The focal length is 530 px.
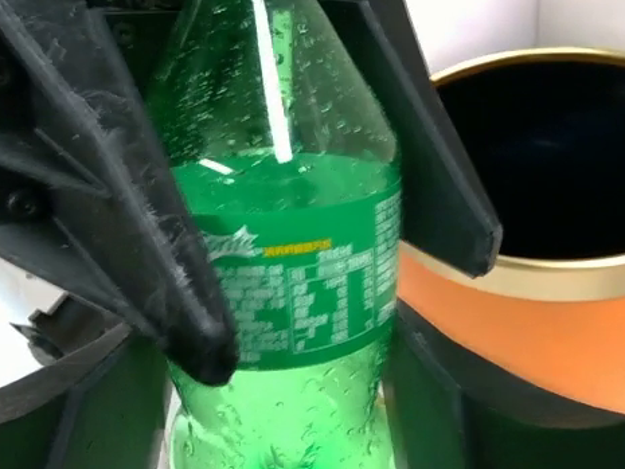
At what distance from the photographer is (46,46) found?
0.282 ft

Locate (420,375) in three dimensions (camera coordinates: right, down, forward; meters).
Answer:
(0.019, 0.025, 0.095)

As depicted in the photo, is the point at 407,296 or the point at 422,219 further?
the point at 407,296

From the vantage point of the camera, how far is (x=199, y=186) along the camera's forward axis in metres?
0.097

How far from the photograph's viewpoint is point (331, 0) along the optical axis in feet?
0.436

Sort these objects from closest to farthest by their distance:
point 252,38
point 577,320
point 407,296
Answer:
point 252,38
point 577,320
point 407,296

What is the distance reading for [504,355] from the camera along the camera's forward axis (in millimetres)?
327

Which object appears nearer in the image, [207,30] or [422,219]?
[207,30]

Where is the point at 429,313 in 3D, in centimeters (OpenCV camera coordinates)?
(7.5, 5.1, 34.3)

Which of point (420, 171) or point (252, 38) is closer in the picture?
point (252, 38)

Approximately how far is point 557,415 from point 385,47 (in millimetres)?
89

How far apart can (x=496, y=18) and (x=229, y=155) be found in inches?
37.02

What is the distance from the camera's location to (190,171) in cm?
9.9

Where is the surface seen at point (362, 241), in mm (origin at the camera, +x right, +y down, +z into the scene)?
(10, 1, 103)

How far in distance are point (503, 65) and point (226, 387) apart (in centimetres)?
37.8

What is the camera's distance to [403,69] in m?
0.124

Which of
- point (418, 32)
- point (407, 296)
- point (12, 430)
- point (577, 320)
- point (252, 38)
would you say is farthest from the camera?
point (418, 32)

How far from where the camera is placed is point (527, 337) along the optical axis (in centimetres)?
30.6

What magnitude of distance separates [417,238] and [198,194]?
59 millimetres

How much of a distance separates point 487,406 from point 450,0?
0.901 metres

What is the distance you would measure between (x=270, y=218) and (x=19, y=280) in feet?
1.495

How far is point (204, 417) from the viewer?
11.8cm

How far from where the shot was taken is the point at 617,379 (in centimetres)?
33.5
